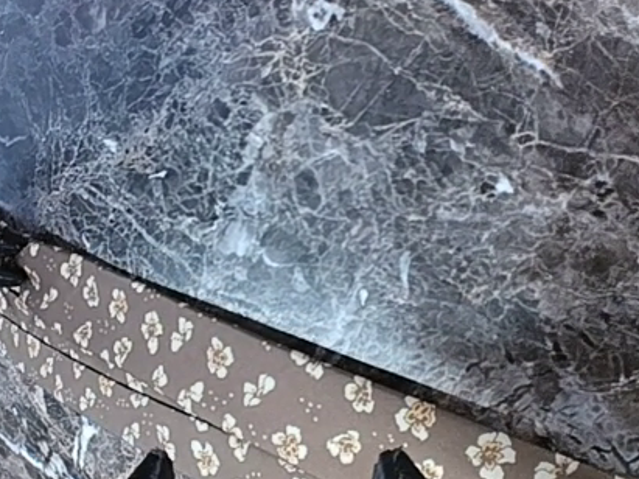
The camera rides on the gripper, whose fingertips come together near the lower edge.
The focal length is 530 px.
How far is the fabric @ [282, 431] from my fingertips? About 4.8 cm
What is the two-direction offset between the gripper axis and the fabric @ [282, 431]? 0.2 cm right / 3.0 cm down
